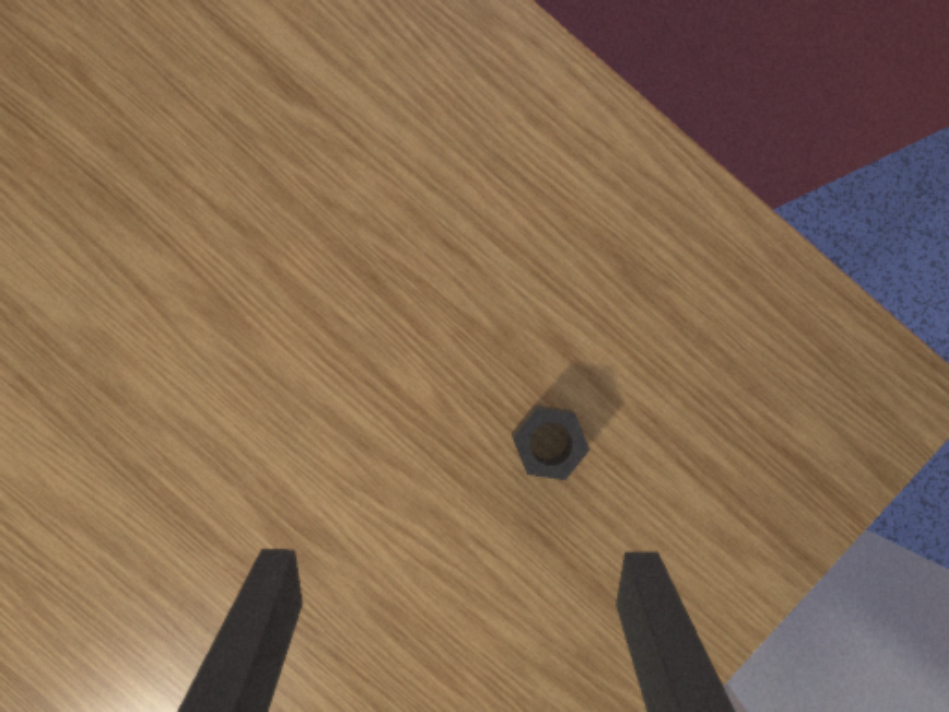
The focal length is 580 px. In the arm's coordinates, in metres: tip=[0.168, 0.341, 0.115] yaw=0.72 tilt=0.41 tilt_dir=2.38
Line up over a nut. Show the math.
Nut: at (566, 457)
Spot straight below the gripper: (475, 442)
Gap right in the image: about 0.044 m
Gap up in the image: about -0.004 m
Image right, in the arm's axes = (cos(yaw), sin(yaw)) = (cos(0.72), sin(0.72)) = (0.752, 0.659)
Image up, in the arm's axes = (-sin(yaw), cos(yaw)) = (-0.659, 0.752)
Move = gap right * image right + gap up * image up = 0.044 * (0.752, 0.659) + (-0.004) * (-0.659, 0.752) = (0.036, 0.026) m
New position = tip + move = (0.168, 0.341) + (0.036, 0.026) = (0.204, 0.367) m
Length of the move = sqrt(0.036^2 + 0.026^2) = 0.044 m
Lined up to begin with (within 0.02 m)? 0.044 >= 0.02, so no
